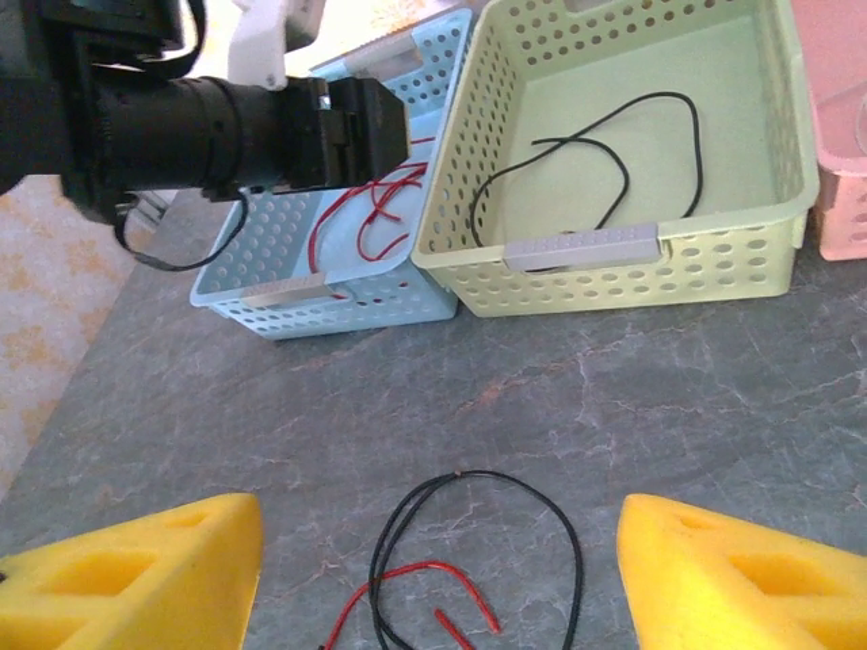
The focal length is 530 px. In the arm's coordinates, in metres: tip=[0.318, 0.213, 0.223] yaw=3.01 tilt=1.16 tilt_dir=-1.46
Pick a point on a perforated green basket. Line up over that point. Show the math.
Perforated green basket: at (610, 278)
Where the gripper would land: (655, 638)
Gap right in the picture ≈ 0.023 m, ignoring height (the point only appears left of the landing spot because of the viewpoint)
Gap up in the picture ≈ 0.174 m
Picture right, in the arm's axes = (cos(yaw), sin(yaw)) = (cos(3.01), sin(3.01)) = (-0.991, 0.131)
Picture up, in the arm's axes = (-sin(yaw), cos(yaw)) = (-0.131, -0.991)
Move = gap right * picture right + gap up * picture up = 0.023 * (-0.991, 0.131) + 0.174 * (-0.131, -0.991) = (-0.046, -0.169) m
Goal = tip + move = (0.318, 0.213) + (-0.046, -0.169) = (0.272, 0.044) m
Length of the move = sqrt((-0.046)^2 + (-0.169)^2) = 0.175 m
Lined up already (within 0.02 m)? 0.175 >= 0.02, so no
